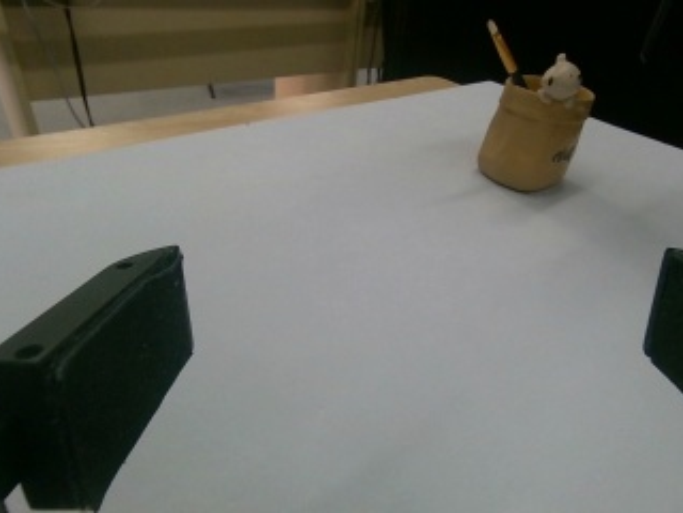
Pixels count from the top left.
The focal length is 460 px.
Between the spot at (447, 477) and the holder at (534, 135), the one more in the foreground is the spot at (447, 477).
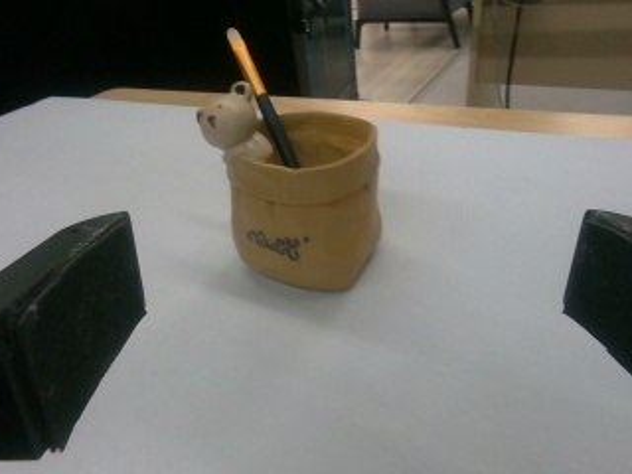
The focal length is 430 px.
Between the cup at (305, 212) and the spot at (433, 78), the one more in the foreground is the cup at (305, 212).
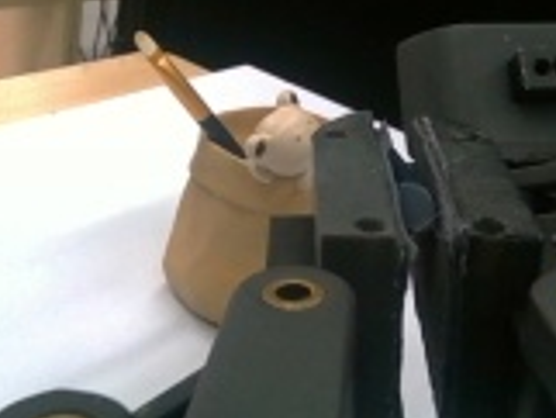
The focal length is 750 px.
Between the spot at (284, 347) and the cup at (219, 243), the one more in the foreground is the spot at (284, 347).
